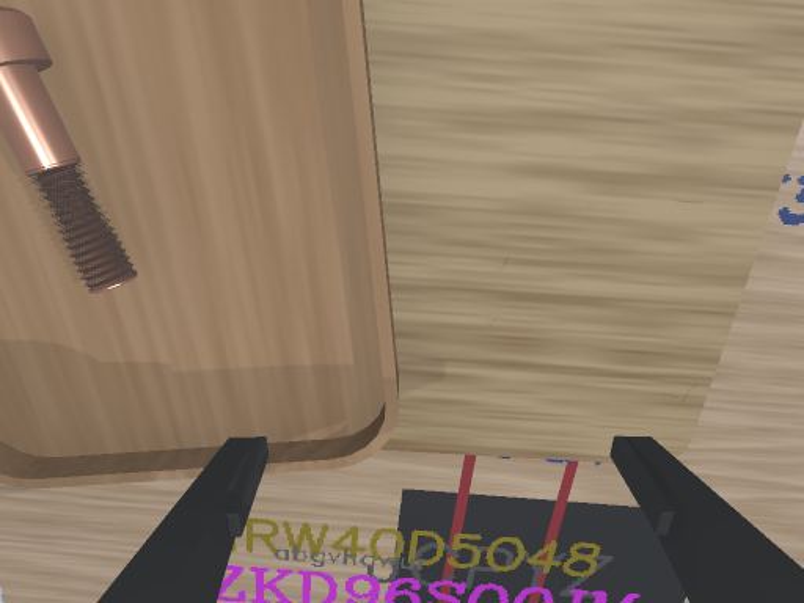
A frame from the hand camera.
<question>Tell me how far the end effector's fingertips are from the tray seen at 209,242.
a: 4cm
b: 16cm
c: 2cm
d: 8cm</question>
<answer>d</answer>
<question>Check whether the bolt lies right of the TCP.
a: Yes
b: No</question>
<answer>b</answer>
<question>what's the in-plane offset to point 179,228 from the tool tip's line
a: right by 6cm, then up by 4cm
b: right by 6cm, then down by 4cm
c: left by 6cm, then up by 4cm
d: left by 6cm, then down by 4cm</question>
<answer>c</answer>
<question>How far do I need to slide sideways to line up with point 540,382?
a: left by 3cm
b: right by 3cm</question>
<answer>b</answer>
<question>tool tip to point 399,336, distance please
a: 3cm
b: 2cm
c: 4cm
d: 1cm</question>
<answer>c</answer>
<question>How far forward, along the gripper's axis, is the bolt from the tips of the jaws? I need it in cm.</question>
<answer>3cm</answer>
